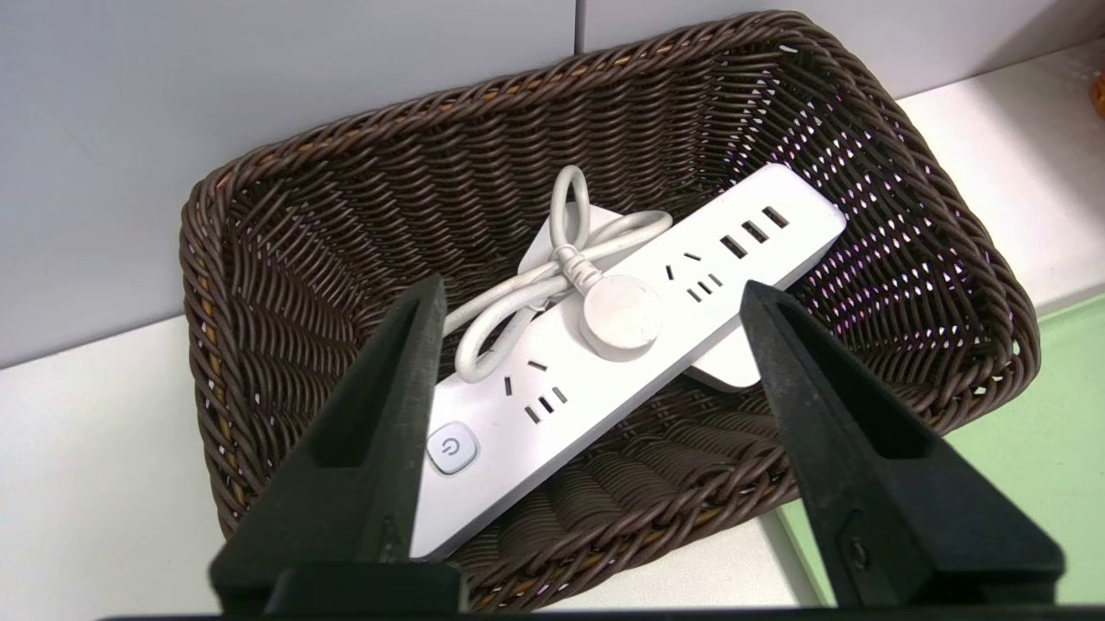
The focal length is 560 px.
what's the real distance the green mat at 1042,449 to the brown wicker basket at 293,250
Straight-line distance, the green mat at 1042,449 to the brown wicker basket at 293,250: 38.5 centimetres.
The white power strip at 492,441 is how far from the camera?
The estimated depth of the white power strip at 492,441 from the camera is 19.9 centimetres.
